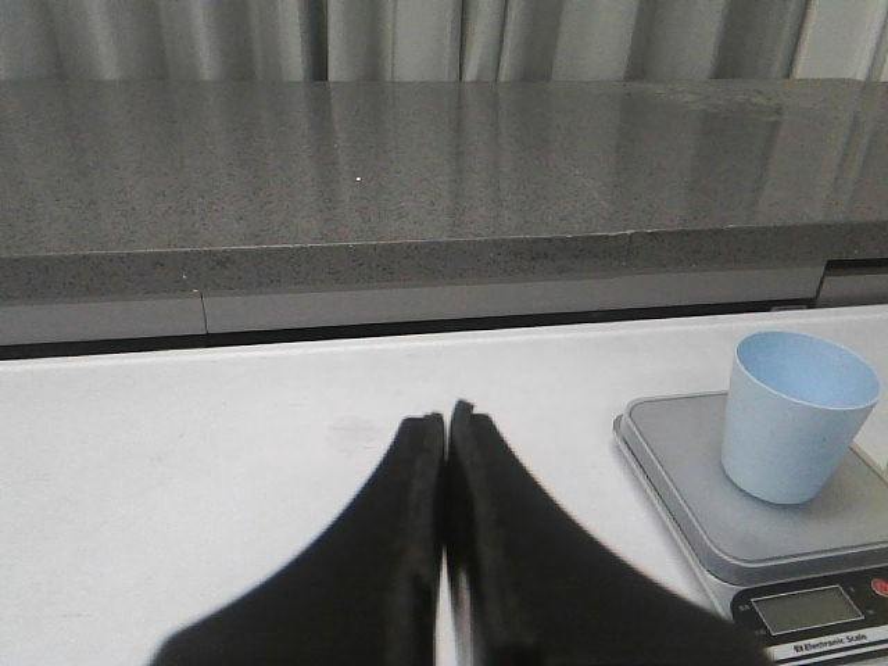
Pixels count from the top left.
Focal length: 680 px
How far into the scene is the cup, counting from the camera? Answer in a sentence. The photo places the cup at a depth of 14.8 in.
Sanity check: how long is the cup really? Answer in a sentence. Based on the photo, the length of the cup is estimated at 3.9 in.
